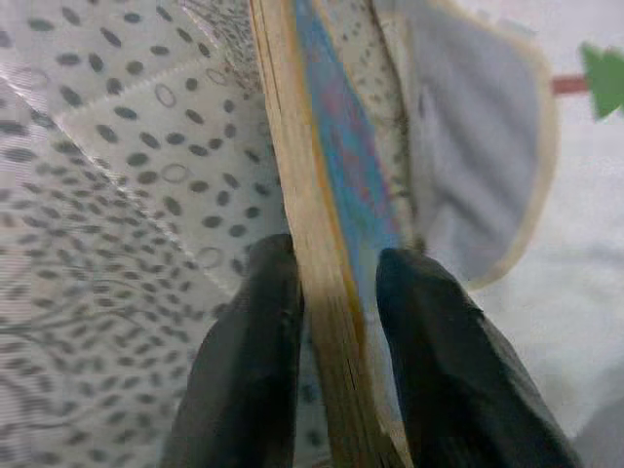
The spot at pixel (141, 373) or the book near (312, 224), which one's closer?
the book near (312, 224)
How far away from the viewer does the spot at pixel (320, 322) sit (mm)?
81 millimetres
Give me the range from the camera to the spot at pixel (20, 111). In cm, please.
13.3 centimetres
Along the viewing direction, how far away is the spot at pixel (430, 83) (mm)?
264 millimetres
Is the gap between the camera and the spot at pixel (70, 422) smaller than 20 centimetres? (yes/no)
yes
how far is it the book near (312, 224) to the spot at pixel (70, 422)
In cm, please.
8.9 centimetres
